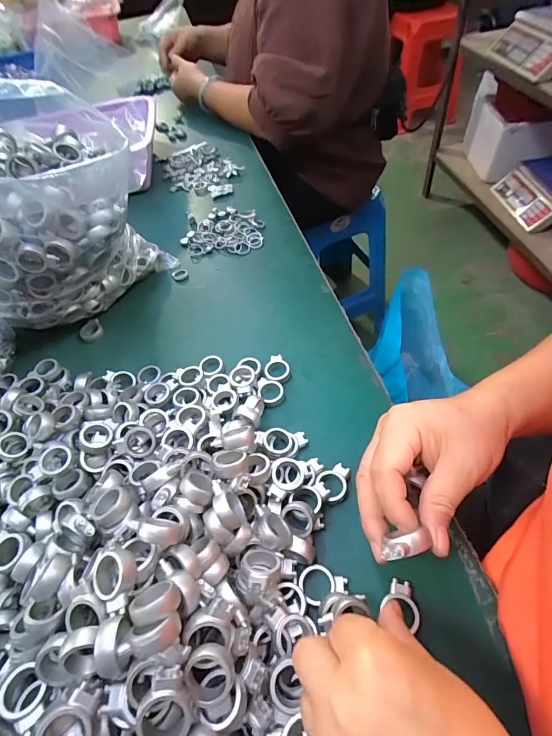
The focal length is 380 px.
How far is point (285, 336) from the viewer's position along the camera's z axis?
0.445 m

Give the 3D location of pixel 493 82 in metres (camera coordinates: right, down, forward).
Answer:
(0.651, -0.856, 1.152)

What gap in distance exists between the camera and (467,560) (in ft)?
0.917

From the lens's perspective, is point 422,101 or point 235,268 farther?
point 422,101

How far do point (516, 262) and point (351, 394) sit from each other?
1271mm

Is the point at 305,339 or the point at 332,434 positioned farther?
the point at 305,339

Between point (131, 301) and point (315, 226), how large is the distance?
631mm

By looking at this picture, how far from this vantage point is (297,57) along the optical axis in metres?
0.645

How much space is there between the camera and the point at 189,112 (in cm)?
85.7

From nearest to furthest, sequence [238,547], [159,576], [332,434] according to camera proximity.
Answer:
1. [159,576]
2. [238,547]
3. [332,434]

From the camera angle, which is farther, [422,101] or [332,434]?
[422,101]

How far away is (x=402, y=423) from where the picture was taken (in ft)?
0.789

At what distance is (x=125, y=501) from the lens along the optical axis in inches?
10.37

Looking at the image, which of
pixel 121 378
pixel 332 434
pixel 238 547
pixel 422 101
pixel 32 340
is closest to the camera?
pixel 238 547

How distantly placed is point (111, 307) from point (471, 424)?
43.7cm

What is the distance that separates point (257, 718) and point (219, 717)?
2.4 centimetres

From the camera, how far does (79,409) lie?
1.192ft

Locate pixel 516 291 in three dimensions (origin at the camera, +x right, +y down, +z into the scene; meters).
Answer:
(0.800, -0.255, 1.279)

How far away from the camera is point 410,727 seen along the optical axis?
0.157 m

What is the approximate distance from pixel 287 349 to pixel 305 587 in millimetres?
236

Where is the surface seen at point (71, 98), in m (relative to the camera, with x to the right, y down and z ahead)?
(-0.197, -0.259, 0.370)

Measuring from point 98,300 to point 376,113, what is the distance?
653 mm

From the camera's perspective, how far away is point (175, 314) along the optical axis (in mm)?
483
